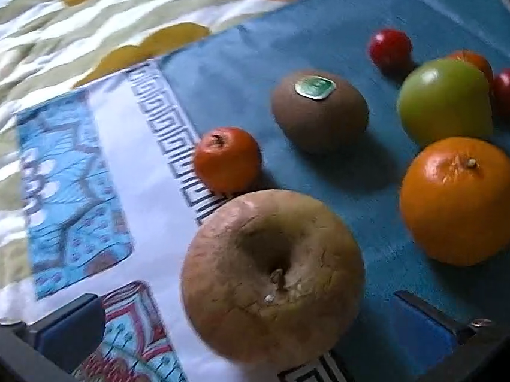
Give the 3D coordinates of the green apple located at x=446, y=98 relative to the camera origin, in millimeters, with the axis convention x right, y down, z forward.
(104, -51, 213)
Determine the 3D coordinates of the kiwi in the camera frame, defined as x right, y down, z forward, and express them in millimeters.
(45, -39, 238)
